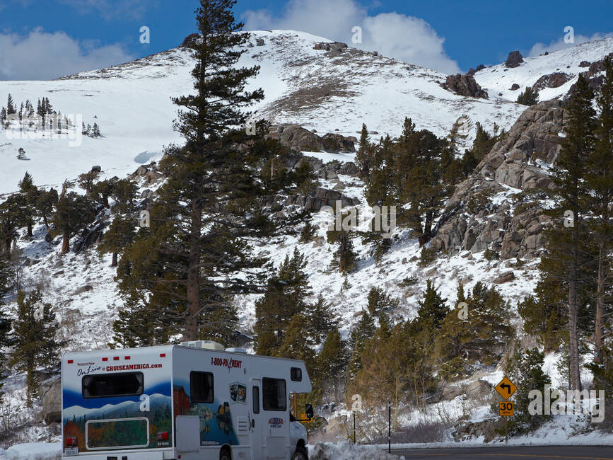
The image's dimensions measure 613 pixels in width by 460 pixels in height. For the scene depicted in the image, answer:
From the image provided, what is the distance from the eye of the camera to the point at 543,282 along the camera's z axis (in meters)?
46.9

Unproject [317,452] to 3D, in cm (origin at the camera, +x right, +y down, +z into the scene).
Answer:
(31, 600, 2021)

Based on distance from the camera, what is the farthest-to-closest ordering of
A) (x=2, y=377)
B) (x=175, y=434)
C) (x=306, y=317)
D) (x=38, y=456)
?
(x=306, y=317), (x=2, y=377), (x=38, y=456), (x=175, y=434)

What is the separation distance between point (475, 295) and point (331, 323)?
1535cm

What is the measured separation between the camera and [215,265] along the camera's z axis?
33.5 m

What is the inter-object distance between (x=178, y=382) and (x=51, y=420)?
130ft

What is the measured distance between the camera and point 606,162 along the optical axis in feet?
131

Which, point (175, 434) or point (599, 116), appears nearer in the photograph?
point (175, 434)

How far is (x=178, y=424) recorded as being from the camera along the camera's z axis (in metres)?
14.8

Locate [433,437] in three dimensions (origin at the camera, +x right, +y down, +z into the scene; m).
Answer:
(6.66, 10.85, 38.89)

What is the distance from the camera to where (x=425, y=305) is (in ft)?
185

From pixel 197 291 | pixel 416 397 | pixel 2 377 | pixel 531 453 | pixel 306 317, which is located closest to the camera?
pixel 531 453

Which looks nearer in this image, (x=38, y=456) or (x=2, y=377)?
(x=38, y=456)

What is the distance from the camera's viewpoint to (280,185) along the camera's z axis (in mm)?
33605

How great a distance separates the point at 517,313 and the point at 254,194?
33.0 meters

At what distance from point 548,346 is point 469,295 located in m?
8.39

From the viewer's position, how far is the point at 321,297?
228ft

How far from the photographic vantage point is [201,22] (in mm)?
35047

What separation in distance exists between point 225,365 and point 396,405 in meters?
33.5

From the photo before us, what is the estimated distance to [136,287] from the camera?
3654 centimetres

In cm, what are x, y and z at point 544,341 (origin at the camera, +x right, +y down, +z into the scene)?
(1585, 743, 4924)

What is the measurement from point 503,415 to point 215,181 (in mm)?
15922

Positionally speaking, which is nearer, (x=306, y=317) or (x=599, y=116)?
(x=599, y=116)
